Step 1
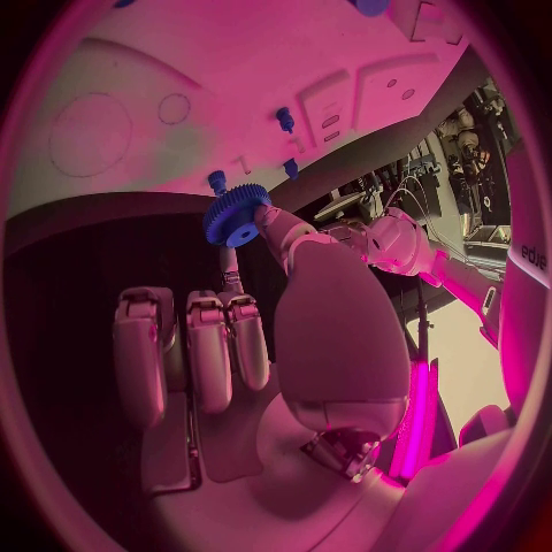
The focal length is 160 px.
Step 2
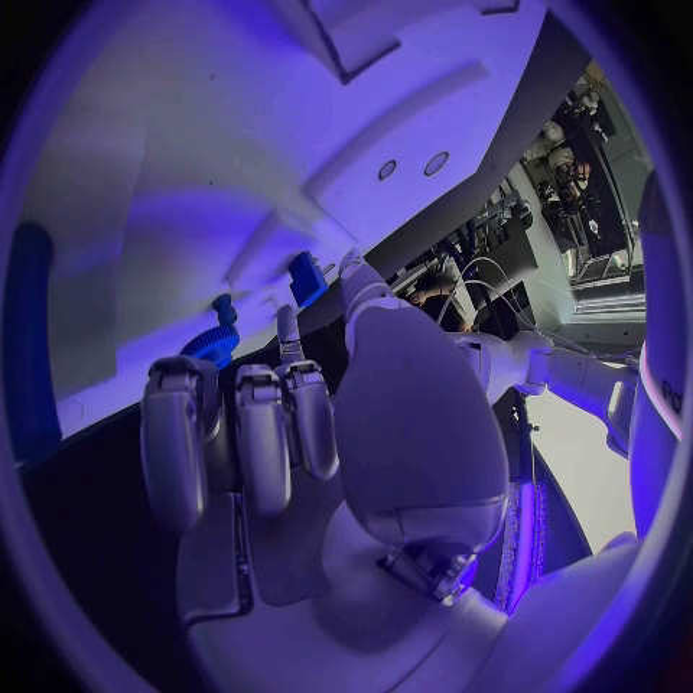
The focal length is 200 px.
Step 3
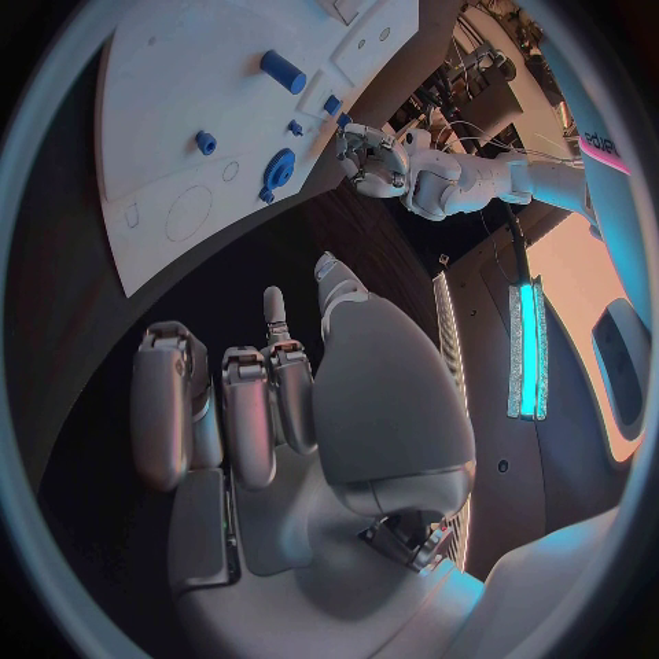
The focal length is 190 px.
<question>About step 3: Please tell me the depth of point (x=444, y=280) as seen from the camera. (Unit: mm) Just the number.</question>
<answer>2372</answer>
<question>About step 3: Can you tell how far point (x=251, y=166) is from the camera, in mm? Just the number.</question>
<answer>197</answer>
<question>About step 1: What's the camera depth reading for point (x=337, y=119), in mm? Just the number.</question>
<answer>143</answer>
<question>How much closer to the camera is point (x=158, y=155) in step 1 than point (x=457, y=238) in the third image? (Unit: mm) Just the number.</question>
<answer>2084</answer>
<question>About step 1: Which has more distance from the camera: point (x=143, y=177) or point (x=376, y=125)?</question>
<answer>point (x=376, y=125)</answer>
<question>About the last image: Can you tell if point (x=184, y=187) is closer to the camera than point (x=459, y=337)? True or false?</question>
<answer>true</answer>
